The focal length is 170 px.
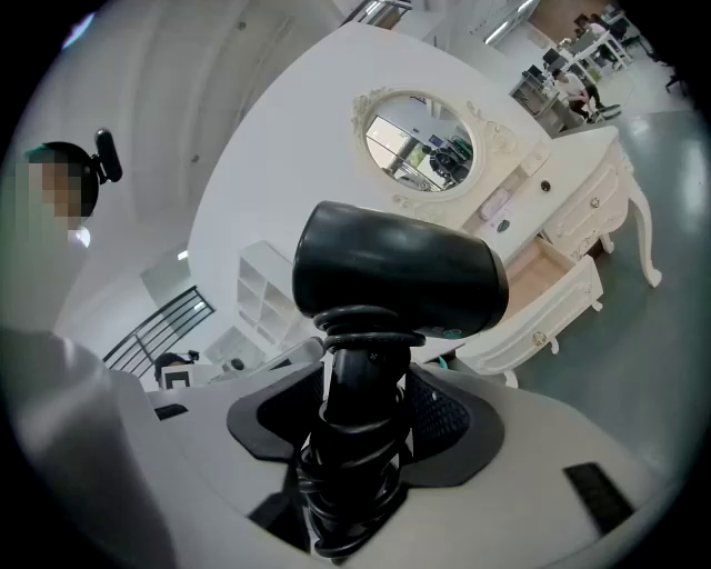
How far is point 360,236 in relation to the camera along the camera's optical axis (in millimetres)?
85

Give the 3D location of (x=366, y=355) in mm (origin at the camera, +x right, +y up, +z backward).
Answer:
(3, -41, -88)

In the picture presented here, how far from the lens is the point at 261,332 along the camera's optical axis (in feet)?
5.14

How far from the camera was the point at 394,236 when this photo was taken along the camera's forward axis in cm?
8.6

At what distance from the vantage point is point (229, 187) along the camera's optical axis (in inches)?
44.56

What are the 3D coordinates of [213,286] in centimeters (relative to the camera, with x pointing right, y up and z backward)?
(-220.3, -7.5, -206.1)

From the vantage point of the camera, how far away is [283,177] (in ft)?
3.14

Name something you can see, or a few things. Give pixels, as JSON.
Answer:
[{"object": "oval mirror", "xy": [420, 138]}, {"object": "open drawer", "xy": [556, 278]}]

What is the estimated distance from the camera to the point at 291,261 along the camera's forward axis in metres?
1.29

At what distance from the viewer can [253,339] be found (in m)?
2.33

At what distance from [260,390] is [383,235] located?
0.10 metres

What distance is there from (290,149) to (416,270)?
3.983 feet

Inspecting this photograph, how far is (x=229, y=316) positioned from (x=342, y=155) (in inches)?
112.45

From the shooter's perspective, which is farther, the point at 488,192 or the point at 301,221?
the point at 301,221

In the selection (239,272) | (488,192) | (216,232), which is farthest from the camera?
(216,232)

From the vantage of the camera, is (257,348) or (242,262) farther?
(257,348)

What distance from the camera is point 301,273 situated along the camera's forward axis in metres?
0.08

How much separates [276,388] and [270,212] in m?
1.37
